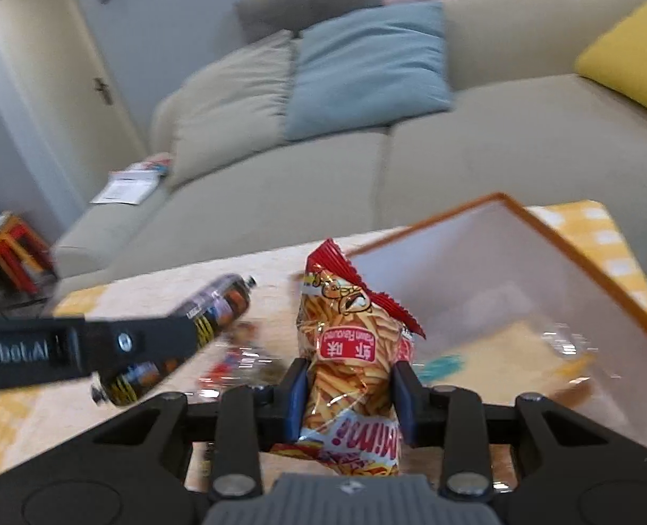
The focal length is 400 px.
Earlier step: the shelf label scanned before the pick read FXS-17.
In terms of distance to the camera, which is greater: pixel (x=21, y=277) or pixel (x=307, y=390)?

Pixel (x=21, y=277) is the farther one.

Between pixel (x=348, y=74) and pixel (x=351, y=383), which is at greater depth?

I'd go with pixel (x=348, y=74).

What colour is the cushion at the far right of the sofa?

The cushion at the far right is yellow.

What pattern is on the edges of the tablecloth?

Checked

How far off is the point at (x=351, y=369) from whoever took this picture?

123mm, roughly.

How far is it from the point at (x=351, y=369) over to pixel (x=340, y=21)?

I get 1128mm.

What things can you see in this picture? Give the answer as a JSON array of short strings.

["gripper", "snack packet", "sofa", "cushions", "table", "checked tablecloth", "box or tray", "dark cylindrical container", "papers", "door"]

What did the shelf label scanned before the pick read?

FXS-17

